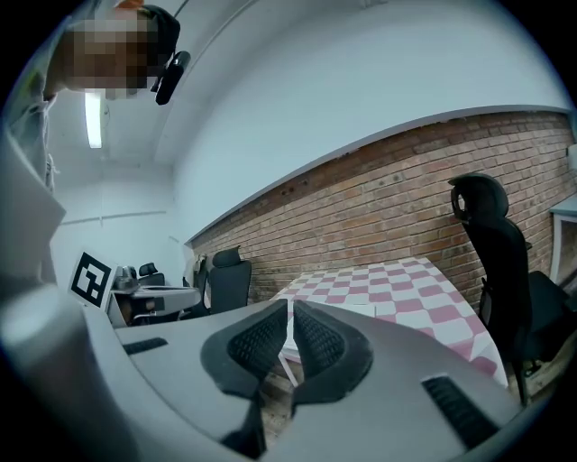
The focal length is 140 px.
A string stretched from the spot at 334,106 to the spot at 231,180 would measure 99 cm.
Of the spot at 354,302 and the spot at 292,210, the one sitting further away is the spot at 292,210.
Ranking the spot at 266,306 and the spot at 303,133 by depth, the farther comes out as the spot at 303,133.
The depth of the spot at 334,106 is 60 cm.
